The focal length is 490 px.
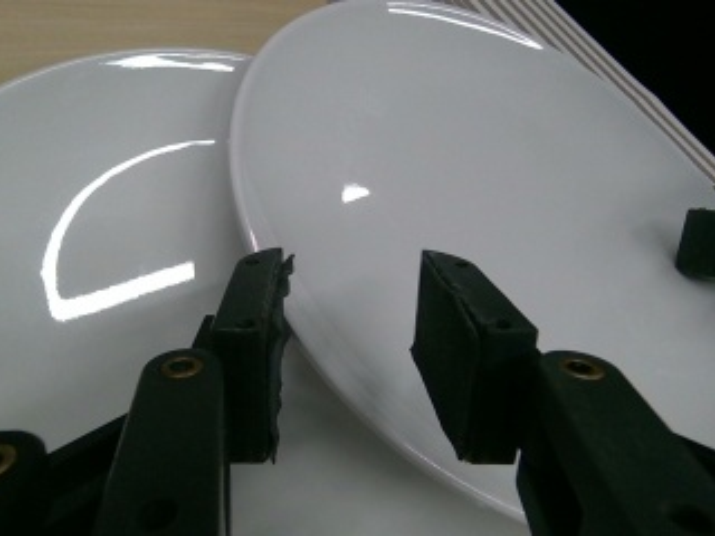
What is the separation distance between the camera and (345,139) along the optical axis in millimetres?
172

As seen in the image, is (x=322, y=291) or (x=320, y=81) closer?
(x=322, y=291)

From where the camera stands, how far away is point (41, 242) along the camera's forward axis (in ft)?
0.39

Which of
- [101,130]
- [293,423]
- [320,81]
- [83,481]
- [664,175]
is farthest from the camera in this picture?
[664,175]

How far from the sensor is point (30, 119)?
122 millimetres

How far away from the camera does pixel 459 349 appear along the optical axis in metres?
0.08

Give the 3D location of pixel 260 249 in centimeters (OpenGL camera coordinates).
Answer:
(-2.3, 0.4, -11.2)

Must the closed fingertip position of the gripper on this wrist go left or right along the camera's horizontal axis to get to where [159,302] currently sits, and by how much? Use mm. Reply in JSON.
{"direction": "left", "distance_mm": 51}

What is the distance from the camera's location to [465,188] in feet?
0.63

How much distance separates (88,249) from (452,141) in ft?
0.46

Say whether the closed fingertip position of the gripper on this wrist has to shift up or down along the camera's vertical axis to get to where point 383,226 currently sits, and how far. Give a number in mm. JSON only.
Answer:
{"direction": "up", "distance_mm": 22}

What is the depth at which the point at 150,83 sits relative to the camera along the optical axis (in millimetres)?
147

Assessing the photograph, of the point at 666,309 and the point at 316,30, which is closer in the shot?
the point at 316,30

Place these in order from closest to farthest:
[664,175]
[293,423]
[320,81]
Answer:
[293,423], [320,81], [664,175]

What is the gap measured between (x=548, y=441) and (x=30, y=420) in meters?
0.09

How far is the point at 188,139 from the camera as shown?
15.3 cm

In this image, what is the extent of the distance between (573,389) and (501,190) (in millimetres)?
139

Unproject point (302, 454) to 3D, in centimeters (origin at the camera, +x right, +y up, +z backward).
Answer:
(-1.3, -4.5, -11.6)

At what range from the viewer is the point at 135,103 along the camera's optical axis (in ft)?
0.47

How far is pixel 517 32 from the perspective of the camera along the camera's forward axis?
8.58 inches

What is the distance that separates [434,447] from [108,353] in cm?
8.0

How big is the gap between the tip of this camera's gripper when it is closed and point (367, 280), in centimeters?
3.3

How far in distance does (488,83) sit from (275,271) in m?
0.16

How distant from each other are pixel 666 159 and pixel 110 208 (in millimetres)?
222

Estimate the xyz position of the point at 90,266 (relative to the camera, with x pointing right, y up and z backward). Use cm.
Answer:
(-7.1, 0.0, -12.3)

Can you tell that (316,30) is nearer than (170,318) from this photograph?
No

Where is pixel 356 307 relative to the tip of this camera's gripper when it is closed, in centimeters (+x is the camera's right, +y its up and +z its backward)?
(0.0, -0.3, -2.1)
